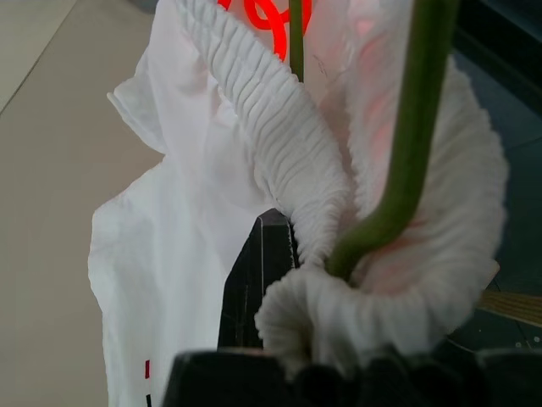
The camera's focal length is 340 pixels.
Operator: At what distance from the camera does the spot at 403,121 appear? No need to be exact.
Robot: About 10 cm.
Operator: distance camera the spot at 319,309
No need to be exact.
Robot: About 9 cm.
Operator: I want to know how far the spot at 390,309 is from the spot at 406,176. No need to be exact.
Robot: About 4 cm.
